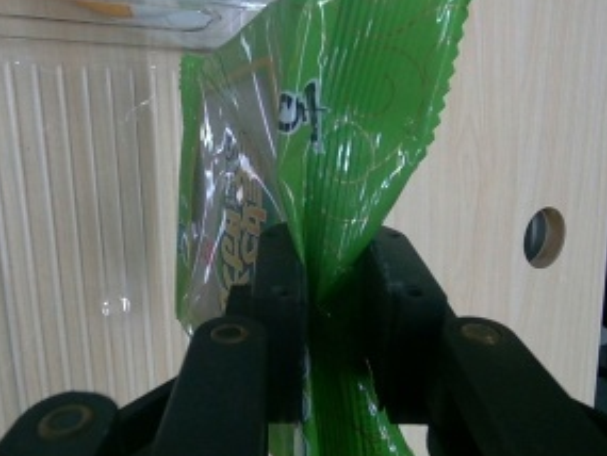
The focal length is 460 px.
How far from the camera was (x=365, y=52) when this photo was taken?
76 millimetres

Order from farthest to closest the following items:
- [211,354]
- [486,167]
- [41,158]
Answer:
[486,167] → [41,158] → [211,354]

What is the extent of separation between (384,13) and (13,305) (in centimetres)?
21.5

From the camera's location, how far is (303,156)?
0.272ft

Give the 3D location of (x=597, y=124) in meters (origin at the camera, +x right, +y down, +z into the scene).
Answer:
(0.237, -0.083, 0.379)

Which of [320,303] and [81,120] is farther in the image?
[81,120]

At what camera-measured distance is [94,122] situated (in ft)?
0.711

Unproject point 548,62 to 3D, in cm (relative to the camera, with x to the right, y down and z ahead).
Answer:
(18.0, -12.1, 34.5)

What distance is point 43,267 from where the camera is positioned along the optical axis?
0.709 ft

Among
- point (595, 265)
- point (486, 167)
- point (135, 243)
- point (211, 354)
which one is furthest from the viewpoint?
point (595, 265)

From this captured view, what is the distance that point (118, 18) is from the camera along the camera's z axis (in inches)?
8.21

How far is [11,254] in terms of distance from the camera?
0.687 feet

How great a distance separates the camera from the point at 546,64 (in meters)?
0.343

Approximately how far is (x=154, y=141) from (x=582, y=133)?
330 millimetres

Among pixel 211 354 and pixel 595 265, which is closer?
pixel 211 354

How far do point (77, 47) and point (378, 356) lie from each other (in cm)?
20.3

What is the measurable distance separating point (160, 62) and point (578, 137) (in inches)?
12.68

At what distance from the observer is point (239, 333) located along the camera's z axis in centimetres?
6.9

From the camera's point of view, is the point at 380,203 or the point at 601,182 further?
the point at 601,182

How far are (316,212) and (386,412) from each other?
0.120ft

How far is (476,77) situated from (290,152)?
0.904 ft

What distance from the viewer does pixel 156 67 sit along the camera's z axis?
225 mm

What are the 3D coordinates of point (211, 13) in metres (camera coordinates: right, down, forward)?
(-0.043, -0.099, 0.214)
